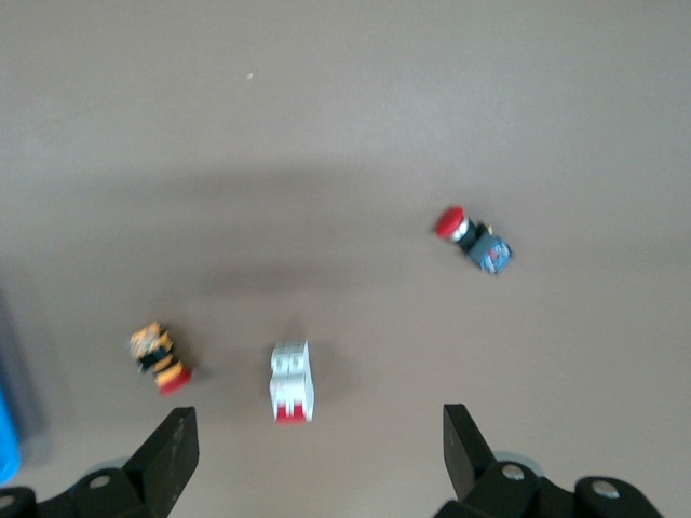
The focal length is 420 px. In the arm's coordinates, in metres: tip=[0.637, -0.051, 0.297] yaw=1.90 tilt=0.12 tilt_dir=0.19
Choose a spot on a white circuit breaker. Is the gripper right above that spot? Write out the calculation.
White circuit breaker: pixel (292, 380)
Going straight down, the gripper lands at: (339, 250)
Offset right in the image ≈ -0.052 m
Offset up in the image ≈ -0.130 m
Image right, in the arm's axes = (cos(yaw), sin(yaw)) = (cos(1.90), sin(1.90)) = (-0.323, 0.946)
Image up, in the arm's axes = (-sin(yaw), cos(yaw)) = (-0.946, -0.323)
Move = offset right · image right + offset up · image up = -0.052 · (-0.323, 0.946) + (-0.130) · (-0.946, -0.323) = (0.140, -0.007) m
New position = tip + move = (0.637, -0.051) + (0.140, -0.007) = (0.777, -0.058) m
Distance to move = √(0.140² + (-0.007)²) = 0.140 m
Lined up (within 0.02 m)? 0.140 ≥ 0.02, so no
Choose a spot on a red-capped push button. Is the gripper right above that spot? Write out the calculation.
Red-capped push button: pixel (475, 240)
Going straight down, the gripper lands at: (339, 250)
Offset right in the image ≈ 0.141 m
Offset up in the image ≈ 0.014 m
Image right, in the arm's axes = (cos(yaw), sin(yaw)) = (cos(1.90), sin(1.90)) = (-0.323, 0.946)
Image up, in the arm's axes = (-sin(yaw), cos(yaw)) = (-0.946, -0.323)
Move = offset right · image right + offset up · image up = 0.141 · (-0.323, 0.946) + 0.014 · (-0.946, -0.323) = (-0.059, 0.129) m
New position = tip + move = (0.637, -0.051) + (-0.059, 0.129) = (0.578, 0.078) m
Distance to move = √((-0.059)² + 0.129²) = 0.142 m
Lined up (within 0.02 m)? 0.142 ≥ 0.02, so no
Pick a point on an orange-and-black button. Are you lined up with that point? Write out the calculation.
Orange-and-black button: pixel (160, 356)
Going straight down, the gripper lands at: (339, 250)
Offset right in the image ≈ -0.200 m
Offset up in the image ≈ -0.112 m
Image right, in the arm's axes = (cos(yaw), sin(yaw)) = (cos(1.90), sin(1.90)) = (-0.323, 0.946)
Image up, in the arm's axes = (-sin(yaw), cos(yaw)) = (-0.946, -0.323)
Move = offset right · image right + offset up · image up = -0.200 · (-0.323, 0.946) + (-0.112) · (-0.946, -0.323) = (0.171, -0.153) m
New position = tip + move = (0.637, -0.051) + (0.171, -0.153) = (0.808, -0.204) m
Distance to move = √(0.171² + (-0.153)²) = 0.229 m
Lined up (within 0.02 m)? 0.229 ≥ 0.02, so no
